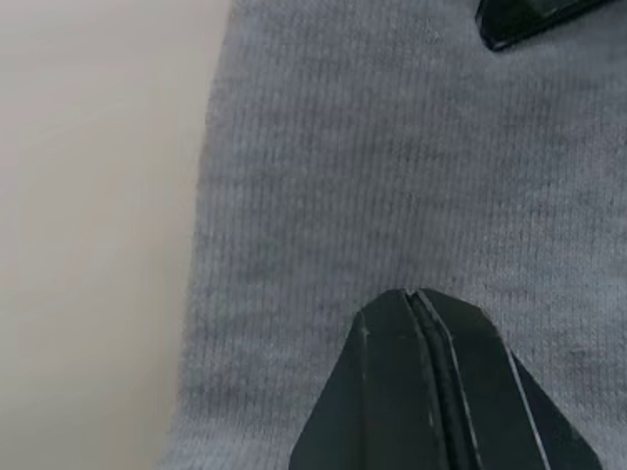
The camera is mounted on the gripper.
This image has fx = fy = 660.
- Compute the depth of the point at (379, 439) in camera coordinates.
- About 6.1 centimeters from the camera.
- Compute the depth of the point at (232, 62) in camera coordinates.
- About 10.5 centimeters from the camera.
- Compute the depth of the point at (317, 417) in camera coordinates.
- About 6.7 centimeters from the camera.
